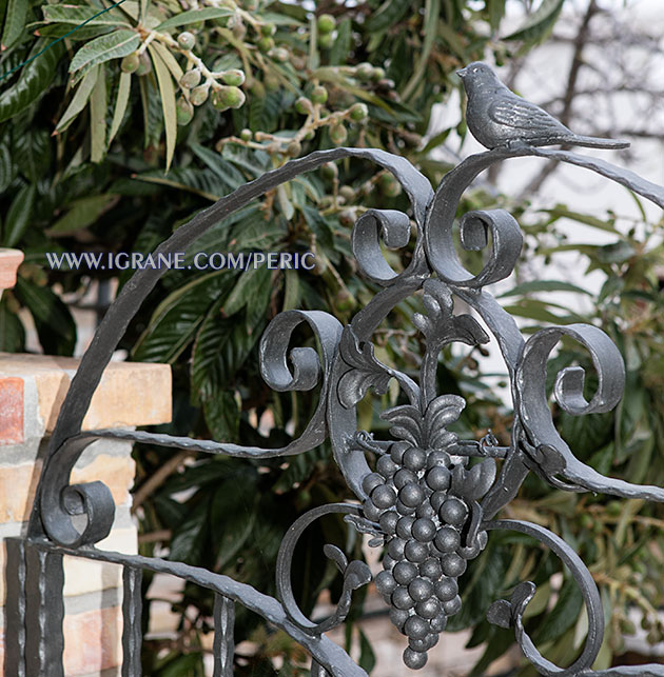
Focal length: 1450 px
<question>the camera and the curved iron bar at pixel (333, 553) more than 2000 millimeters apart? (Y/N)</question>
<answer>N</answer>
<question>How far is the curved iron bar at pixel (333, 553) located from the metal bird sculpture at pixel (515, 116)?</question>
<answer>about 330 millimeters</answer>
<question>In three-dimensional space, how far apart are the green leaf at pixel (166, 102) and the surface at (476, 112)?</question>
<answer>about 562 millimeters</answer>
